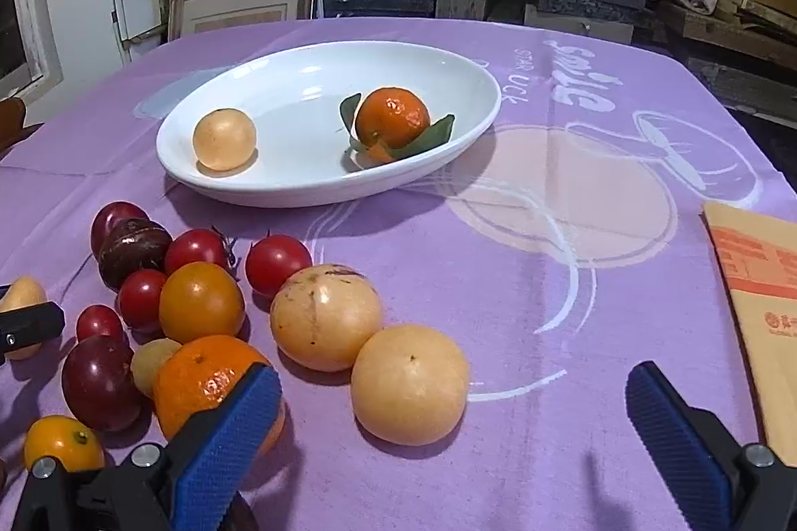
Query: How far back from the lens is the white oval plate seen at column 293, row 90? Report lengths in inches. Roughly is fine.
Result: 14 inches
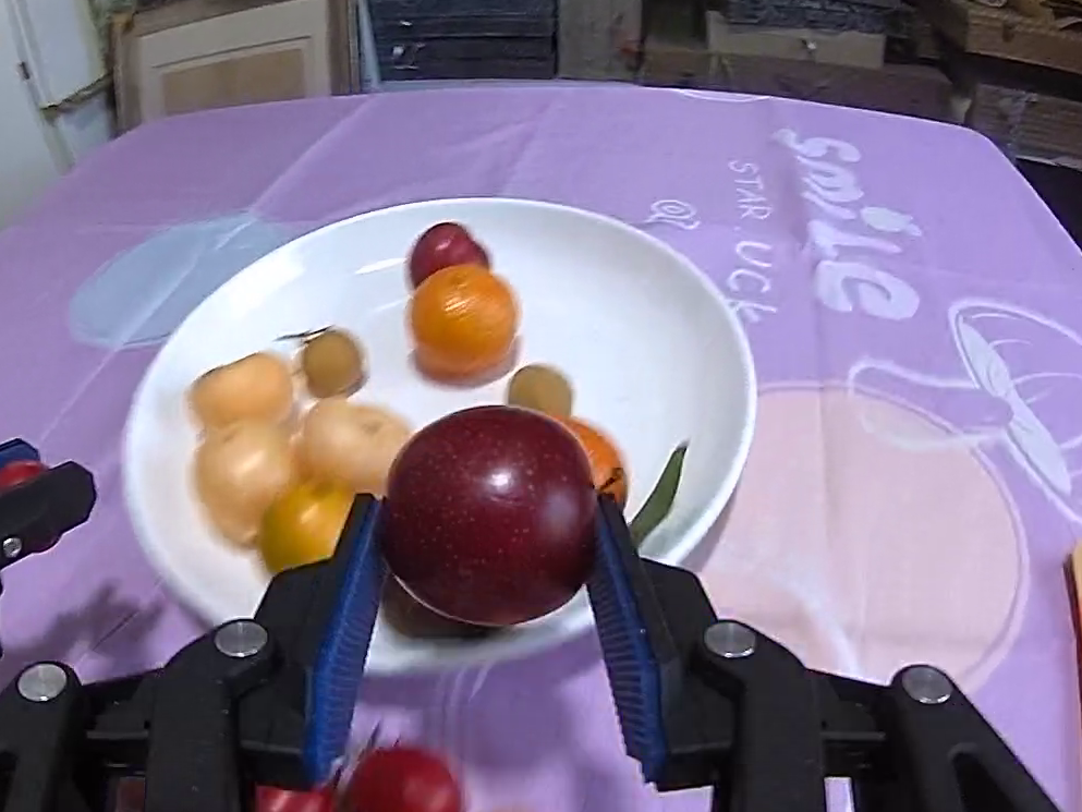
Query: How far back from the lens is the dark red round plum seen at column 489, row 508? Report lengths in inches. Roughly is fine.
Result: 4 inches
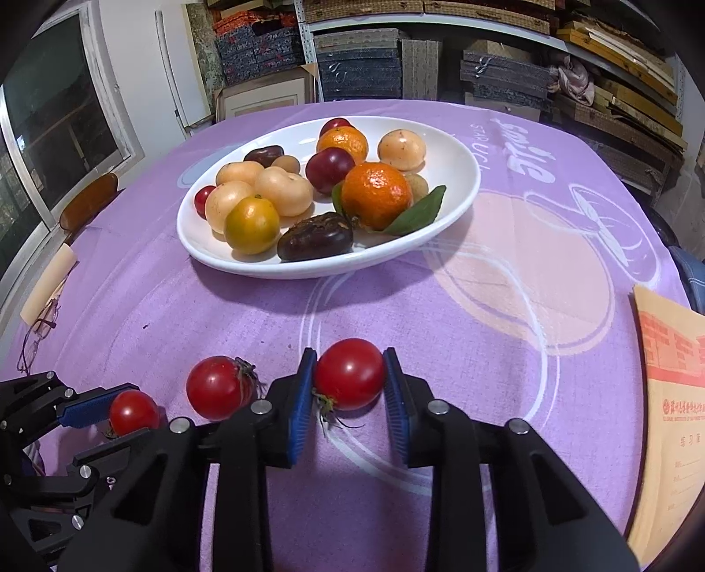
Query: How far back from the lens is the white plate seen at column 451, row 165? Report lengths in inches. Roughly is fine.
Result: 8 inches
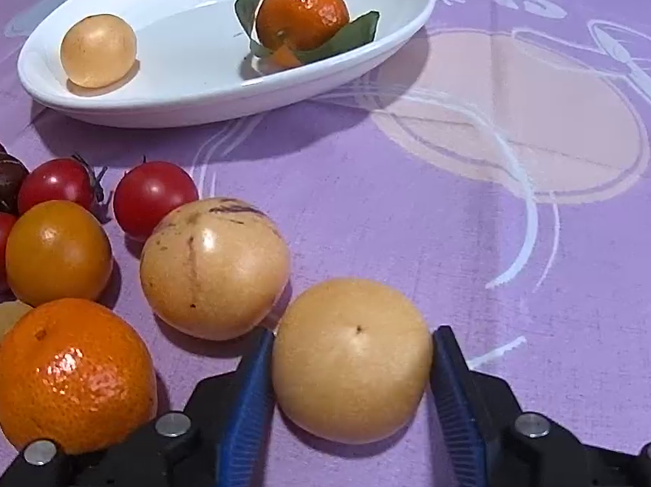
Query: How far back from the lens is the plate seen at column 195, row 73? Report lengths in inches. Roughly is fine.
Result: 9 inches
